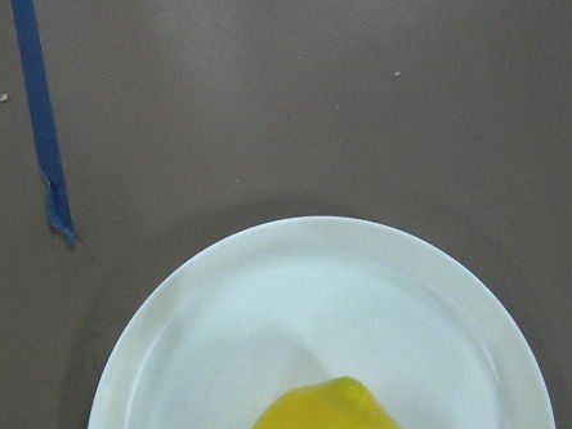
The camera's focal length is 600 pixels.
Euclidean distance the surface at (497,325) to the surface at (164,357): 13.3 centimeters
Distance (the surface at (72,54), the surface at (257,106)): 8.1 centimeters
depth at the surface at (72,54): 24.5 centimeters
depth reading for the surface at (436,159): 25.8 centimeters
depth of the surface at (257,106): 25.2 centimeters
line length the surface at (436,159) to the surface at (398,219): 3.1 centimeters
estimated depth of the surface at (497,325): 24.6 centimeters
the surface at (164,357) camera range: 23.6 centimeters
